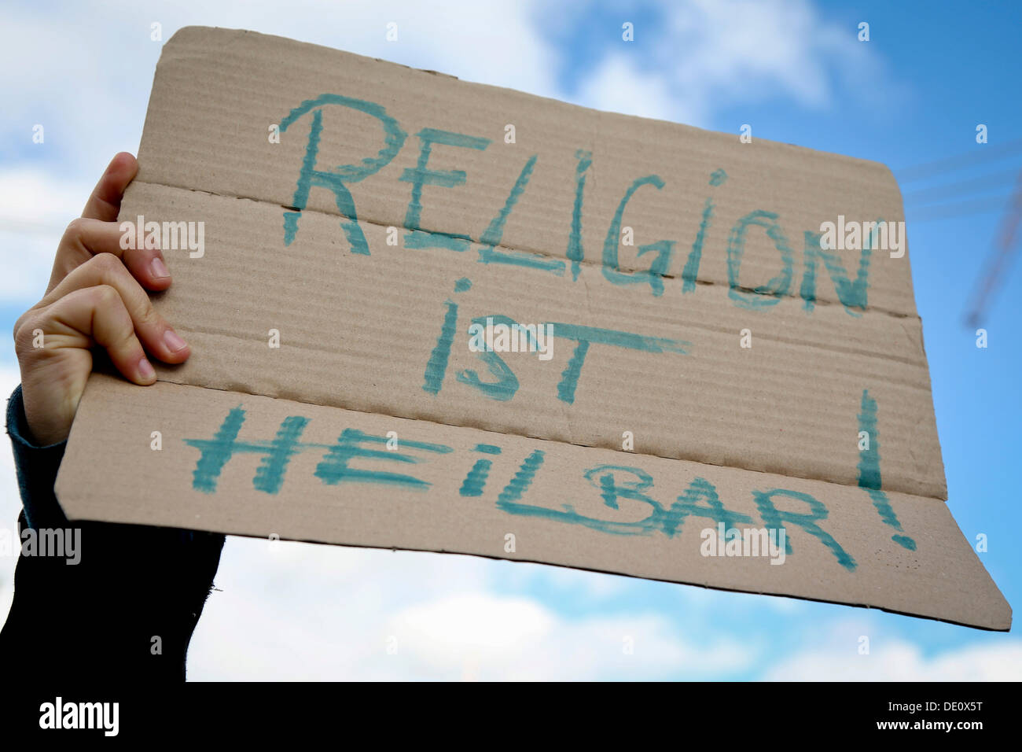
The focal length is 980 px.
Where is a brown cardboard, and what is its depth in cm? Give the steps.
Location: (544, 414)
Opposite edges: (122, 214), (937, 443)
Size in the image = sqrt((937 - 122)^2 + (443 - 214)^2) = 847 px
Physical size ≈ 37.0 cm
Distance from the camera = focal length * physical size / size in the image = 980 * 37.0 / 847 = 42.8 cm
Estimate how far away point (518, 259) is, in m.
0.441
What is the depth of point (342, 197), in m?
0.437
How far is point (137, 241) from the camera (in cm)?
41.2
